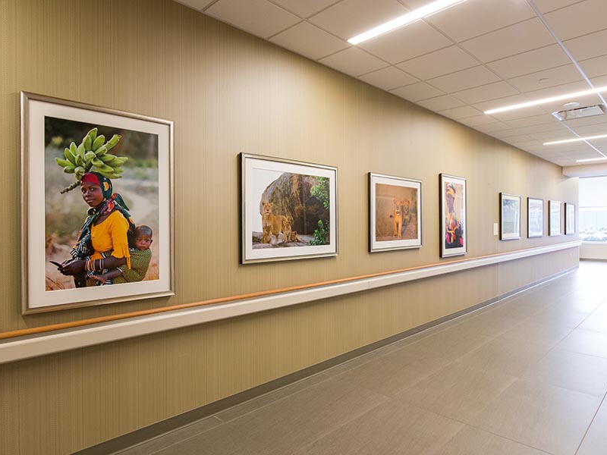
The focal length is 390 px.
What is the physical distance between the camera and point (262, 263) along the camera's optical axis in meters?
3.45

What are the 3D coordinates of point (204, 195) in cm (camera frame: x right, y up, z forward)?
(-78, 25, 304)

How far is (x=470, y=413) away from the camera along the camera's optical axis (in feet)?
10.5

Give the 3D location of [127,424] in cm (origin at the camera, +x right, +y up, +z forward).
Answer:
(-120, -134, 261)

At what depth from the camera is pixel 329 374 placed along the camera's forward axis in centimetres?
394

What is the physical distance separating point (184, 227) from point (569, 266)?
42.4ft

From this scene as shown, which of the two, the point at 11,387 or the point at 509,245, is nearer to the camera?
the point at 11,387

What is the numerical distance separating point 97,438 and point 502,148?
8.25 metres

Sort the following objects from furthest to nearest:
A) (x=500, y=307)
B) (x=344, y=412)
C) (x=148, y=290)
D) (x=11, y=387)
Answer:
(x=500, y=307)
(x=344, y=412)
(x=148, y=290)
(x=11, y=387)

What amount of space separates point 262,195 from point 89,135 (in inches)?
57.5

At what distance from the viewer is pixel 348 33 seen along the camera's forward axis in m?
3.36

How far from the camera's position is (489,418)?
3118 millimetres

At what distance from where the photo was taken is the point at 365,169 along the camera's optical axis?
15.1 feet

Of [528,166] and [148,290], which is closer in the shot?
[148,290]

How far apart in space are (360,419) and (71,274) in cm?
234

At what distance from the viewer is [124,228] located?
2.57 m

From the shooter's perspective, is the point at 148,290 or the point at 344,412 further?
the point at 344,412

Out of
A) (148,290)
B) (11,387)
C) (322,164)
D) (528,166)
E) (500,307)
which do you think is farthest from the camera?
(528,166)

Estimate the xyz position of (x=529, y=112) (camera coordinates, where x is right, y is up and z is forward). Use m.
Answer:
(3.35, 1.70, 5.90)

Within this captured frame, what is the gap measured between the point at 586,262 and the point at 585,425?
1470 centimetres

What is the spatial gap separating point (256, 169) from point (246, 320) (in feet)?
4.31

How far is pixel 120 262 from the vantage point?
2.54m

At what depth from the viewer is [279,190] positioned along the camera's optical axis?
3.59m
